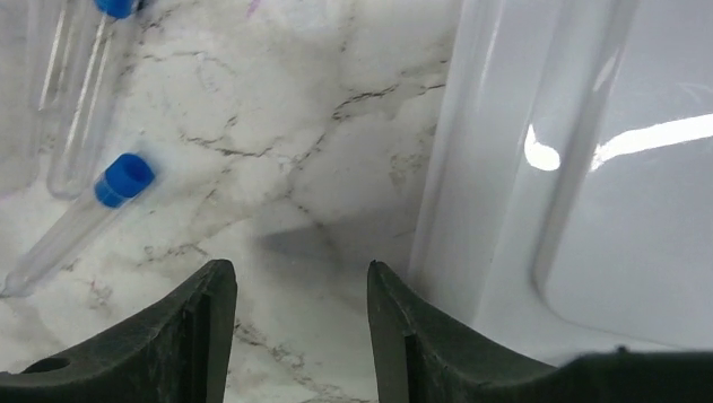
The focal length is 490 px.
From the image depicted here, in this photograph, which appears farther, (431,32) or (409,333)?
(431,32)

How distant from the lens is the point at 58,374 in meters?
0.063

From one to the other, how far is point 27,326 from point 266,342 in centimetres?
11.0

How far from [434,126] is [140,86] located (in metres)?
0.090

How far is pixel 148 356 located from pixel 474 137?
8.8 cm

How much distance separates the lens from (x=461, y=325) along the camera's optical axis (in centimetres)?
9.5

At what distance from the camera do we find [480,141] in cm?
12.3

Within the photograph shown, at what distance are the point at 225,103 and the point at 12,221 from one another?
0.345 feet

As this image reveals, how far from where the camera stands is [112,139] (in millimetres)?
156

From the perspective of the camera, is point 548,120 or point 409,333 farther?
point 548,120

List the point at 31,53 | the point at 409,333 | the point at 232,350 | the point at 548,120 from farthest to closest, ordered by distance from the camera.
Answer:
the point at 232,350
the point at 31,53
the point at 548,120
the point at 409,333

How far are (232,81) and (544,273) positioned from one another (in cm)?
10.2

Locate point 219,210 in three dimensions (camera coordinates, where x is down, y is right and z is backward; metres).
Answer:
(0.003, -0.045, -0.159)

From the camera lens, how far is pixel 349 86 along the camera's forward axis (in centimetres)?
13.7

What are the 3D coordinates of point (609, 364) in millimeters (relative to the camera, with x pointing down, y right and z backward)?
(11, 17, -34)

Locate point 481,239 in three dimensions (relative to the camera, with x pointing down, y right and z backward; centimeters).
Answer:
(1.0, 3.3, -13.4)

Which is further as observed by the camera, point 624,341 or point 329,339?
point 329,339

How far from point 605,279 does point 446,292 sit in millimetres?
40

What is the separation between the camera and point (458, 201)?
0.436 feet

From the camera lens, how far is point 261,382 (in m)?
0.182

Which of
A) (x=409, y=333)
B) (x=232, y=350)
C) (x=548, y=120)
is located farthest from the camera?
(x=232, y=350)

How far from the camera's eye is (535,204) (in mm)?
127

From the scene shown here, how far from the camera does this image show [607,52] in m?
0.111
